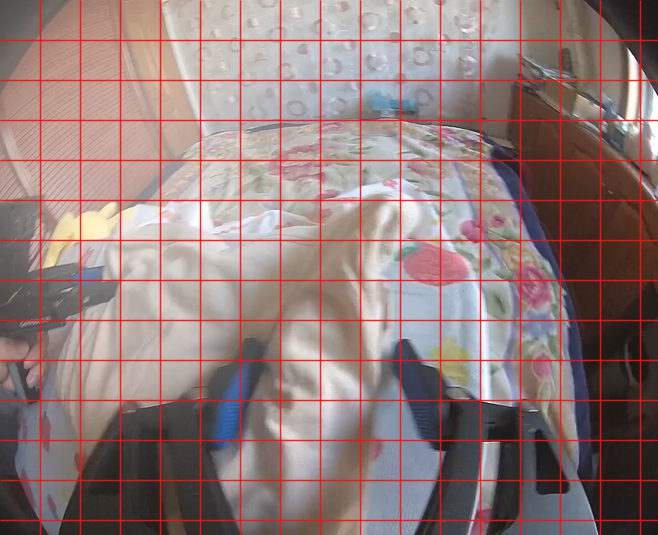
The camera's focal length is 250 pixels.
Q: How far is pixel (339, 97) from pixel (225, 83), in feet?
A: Approximately 3.0 feet.
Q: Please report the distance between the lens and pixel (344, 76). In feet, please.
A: Approximately 4.3 feet.
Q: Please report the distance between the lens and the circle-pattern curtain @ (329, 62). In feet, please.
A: Approximately 4.1 feet.
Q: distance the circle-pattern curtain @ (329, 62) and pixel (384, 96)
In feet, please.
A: Approximately 1.5 feet.
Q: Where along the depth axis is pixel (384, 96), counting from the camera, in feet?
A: Approximately 4.6 feet.
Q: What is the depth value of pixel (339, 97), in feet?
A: Approximately 4.8 feet.
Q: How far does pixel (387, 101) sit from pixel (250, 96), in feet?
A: Approximately 3.4 feet.
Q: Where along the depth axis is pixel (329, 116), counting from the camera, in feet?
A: Approximately 5.2 feet.
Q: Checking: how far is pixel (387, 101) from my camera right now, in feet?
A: Approximately 4.6 feet.
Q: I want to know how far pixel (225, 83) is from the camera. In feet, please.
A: Approximately 4.6 feet.
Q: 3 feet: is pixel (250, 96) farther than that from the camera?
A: Yes.
